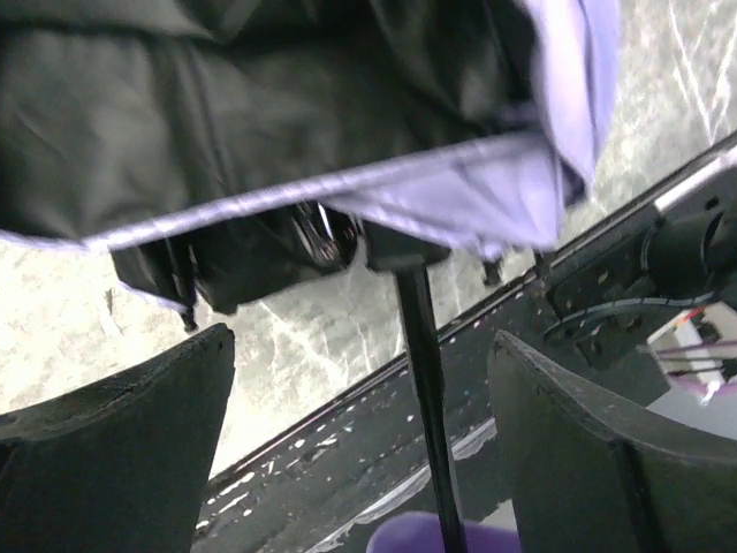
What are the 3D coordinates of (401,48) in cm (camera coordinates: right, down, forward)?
(0.5, -3.3, 7.1)

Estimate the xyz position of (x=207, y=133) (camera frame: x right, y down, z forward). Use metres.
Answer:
(-0.023, -0.021, 0.072)

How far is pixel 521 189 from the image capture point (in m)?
0.082

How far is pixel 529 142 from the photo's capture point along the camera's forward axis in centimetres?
7.7

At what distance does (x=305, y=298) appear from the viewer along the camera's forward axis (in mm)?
327

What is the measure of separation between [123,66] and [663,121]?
425 millimetres

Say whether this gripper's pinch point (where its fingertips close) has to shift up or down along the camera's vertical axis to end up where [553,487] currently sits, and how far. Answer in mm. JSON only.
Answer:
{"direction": "down", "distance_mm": 23}

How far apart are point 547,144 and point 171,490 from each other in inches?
4.00

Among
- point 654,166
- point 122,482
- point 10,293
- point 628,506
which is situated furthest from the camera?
point 654,166

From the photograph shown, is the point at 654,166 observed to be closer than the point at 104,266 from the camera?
No

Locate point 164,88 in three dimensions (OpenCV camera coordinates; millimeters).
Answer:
(-29, -27, 72)

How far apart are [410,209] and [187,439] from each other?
0.249 feet

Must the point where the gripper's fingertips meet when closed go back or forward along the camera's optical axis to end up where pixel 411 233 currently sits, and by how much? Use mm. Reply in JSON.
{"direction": "back", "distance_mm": 57}

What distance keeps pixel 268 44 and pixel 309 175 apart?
0.063ft

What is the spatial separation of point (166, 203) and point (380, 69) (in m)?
0.037

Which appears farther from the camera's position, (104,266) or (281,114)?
(104,266)

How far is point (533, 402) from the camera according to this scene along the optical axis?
0.353ft

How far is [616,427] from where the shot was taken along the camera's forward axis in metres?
0.077

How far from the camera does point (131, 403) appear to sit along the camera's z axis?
0.296 ft

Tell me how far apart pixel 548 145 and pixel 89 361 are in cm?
30.8

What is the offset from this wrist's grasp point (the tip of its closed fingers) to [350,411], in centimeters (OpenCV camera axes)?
(-1.0, 7.0, 17.7)

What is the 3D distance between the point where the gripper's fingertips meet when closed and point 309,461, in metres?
0.201

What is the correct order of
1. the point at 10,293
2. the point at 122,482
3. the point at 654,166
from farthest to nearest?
the point at 654,166, the point at 10,293, the point at 122,482

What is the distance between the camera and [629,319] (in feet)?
1.160

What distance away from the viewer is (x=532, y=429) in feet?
0.357

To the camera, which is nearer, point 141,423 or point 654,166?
point 141,423

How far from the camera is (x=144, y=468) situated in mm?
95
